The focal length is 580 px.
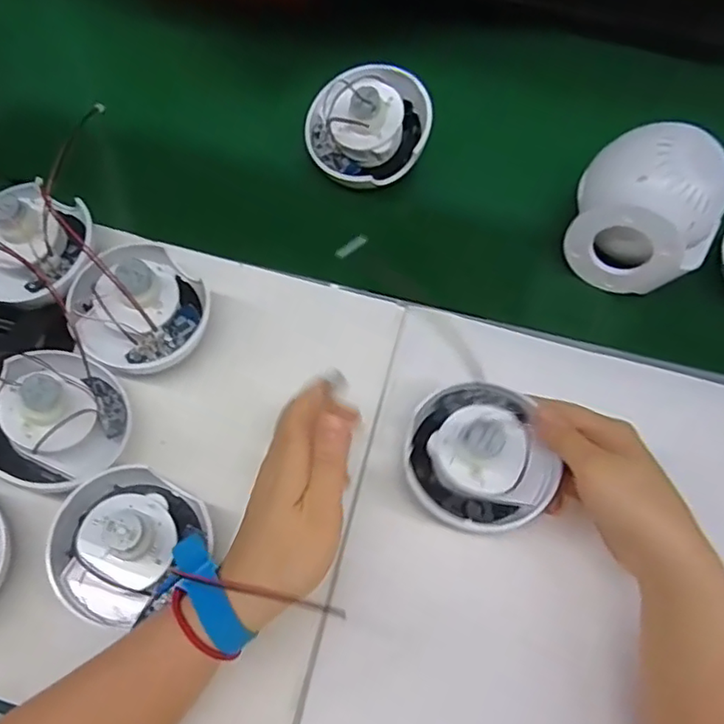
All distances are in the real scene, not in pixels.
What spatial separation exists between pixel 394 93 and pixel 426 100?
0.034m

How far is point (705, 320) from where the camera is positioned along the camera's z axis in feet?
1.974

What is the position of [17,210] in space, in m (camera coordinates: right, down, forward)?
(-0.263, -0.112, 0.427)

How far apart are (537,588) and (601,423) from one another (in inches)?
5.03

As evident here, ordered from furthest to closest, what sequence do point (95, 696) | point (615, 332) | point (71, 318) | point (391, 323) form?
1. point (615, 332)
2. point (391, 323)
3. point (71, 318)
4. point (95, 696)

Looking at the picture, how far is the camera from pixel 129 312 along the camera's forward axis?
0.419m

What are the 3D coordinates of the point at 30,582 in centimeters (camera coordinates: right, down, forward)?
(-23.4, 15.6, 36.5)

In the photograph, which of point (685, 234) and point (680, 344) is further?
point (680, 344)

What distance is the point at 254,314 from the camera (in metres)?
0.468

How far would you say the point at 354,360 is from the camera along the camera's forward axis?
1.586 feet

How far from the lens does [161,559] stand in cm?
34.7

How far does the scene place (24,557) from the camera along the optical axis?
37.5 centimetres

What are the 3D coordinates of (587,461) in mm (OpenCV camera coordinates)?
(144, 70, 398)

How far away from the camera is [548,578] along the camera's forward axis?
42.5 cm

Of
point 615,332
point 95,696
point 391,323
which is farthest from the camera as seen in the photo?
point 615,332

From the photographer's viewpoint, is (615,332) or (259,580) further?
(615,332)

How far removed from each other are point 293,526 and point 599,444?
8.46 inches

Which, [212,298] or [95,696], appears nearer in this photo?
[95,696]

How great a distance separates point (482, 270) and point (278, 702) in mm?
446

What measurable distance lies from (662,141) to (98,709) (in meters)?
0.564

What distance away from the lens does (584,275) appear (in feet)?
1.789

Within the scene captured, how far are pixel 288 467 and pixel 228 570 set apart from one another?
0.224ft

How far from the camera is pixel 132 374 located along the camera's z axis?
0.427m
